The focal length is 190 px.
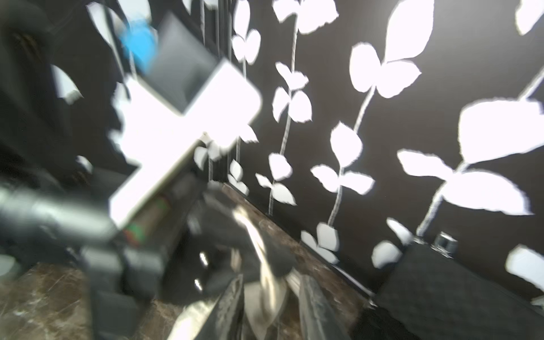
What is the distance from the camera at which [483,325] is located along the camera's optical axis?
0.357 metres

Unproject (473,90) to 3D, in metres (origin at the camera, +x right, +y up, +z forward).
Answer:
(0.338, 0.131, 0.315)

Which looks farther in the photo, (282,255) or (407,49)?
(407,49)

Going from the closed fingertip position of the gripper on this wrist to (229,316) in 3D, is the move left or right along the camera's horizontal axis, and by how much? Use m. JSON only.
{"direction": "left", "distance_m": 0.017}

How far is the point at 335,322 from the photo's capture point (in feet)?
0.208

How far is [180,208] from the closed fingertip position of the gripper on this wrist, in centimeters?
6.5

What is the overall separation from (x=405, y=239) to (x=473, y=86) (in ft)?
1.042

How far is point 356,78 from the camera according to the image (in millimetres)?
428

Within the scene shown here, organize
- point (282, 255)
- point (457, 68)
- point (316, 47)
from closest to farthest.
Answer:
point (282, 255)
point (457, 68)
point (316, 47)

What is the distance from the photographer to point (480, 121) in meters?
0.320

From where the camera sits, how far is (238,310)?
0.281 ft

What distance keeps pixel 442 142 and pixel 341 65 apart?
25.5cm

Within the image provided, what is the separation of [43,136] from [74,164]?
0.028 m

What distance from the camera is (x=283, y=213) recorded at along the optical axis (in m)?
0.735

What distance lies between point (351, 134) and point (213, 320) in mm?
485

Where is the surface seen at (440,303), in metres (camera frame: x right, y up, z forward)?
(0.359, -0.251, 0.398)

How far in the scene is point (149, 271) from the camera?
8.3 centimetres

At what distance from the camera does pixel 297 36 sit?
0.491 m

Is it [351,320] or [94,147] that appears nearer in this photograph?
[351,320]

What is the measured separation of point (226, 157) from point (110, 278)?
0.822 m

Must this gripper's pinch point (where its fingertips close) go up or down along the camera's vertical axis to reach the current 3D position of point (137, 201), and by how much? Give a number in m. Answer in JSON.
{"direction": "up", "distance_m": 0.038}

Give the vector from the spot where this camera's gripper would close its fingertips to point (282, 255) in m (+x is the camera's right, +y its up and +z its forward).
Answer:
(0.009, -0.003, 0.042)

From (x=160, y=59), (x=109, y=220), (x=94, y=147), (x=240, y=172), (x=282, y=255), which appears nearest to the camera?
(x=160, y=59)

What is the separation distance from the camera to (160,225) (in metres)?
0.099

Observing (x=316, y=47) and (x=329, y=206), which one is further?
(x=329, y=206)

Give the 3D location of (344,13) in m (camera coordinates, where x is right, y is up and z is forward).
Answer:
(0.160, 0.323, 0.408)

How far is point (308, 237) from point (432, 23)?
0.594 metres
